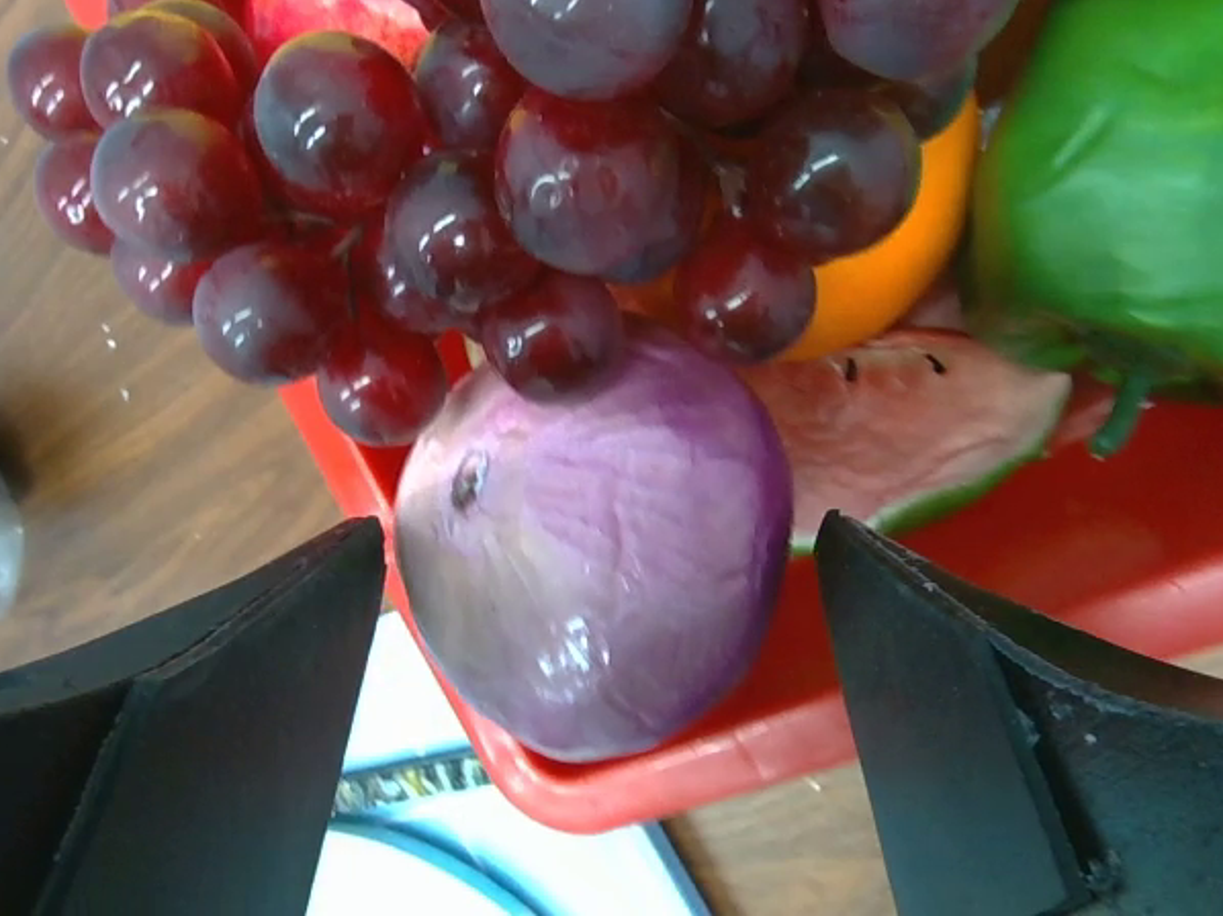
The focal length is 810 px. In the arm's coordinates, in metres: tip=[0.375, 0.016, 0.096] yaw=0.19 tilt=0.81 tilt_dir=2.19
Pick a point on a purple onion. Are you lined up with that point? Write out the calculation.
Purple onion: pixel (590, 571)
Going straight down, the gripper lands at: (597, 534)
Error right in the picture ~ 0.012 m
Error up in the picture ~ 0.003 m
Picture right, in the arm's axes = (cos(yaw), sin(yaw)) = (cos(0.19), sin(0.19)) = (0.982, 0.189)
Picture up, in the arm's axes = (-sin(yaw), cos(yaw)) = (-0.189, 0.982)
Move = error right * picture right + error up * picture up = 0.012 * (0.982, 0.189) + 0.003 * (-0.189, 0.982) = (0.011, 0.005) m
Target = tip + move = (0.375, 0.016) + (0.011, 0.005) = (0.386, 0.021) m
Length of the move = sqrt(0.011**2 + 0.005**2) = 0.012 m
Lined up (within 0.02 m)? 0.012 < 0.02, so yes
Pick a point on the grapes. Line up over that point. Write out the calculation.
Grapes: pixel (530, 162)
Going straight down, the gripper lands at: (597, 534)
Error right in the picture ~ 0.017 m, ignoring height (the point only appears left of the landing spot because of the viewpoint)
Error up in the picture ~ 0.056 m
Picture right, in the arm's axes = (cos(yaw), sin(yaw)) = (cos(0.19), sin(0.19)) = (0.982, 0.189)
Picture up, in the arm's axes = (-sin(yaw), cos(yaw)) = (-0.189, 0.982)
Move = error right * picture right + error up * picture up = 0.017 * (0.982, 0.189) + 0.056 * (-0.189, 0.982) = (0.006, 0.058) m
Target = tip + move = (0.375, 0.016) + (0.006, 0.058) = (0.381, 0.074) m
Length of the move = sqrt(0.006**2 + 0.058**2) = 0.058 m
Lined up before moving (within 0.02 m)? 0.058 >= 0.02, so no
